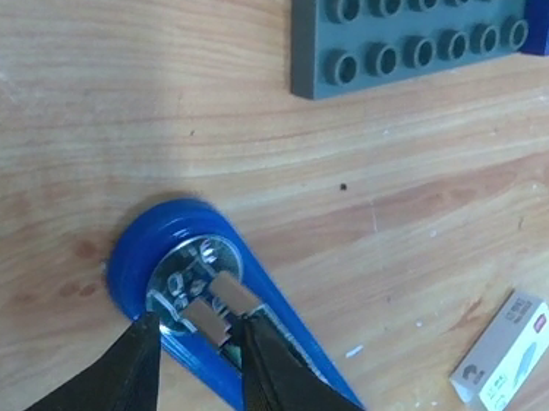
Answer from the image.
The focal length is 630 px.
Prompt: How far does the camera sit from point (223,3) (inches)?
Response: Somewhere near 6.2 inches.

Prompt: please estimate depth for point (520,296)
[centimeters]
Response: Depth: 30.8 centimeters.

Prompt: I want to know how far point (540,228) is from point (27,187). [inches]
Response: Approximately 9.8 inches.

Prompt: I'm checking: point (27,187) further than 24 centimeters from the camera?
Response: No

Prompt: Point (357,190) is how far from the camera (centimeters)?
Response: It's 21.3 centimeters away.

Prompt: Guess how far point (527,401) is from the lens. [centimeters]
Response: Around 36.9 centimeters.

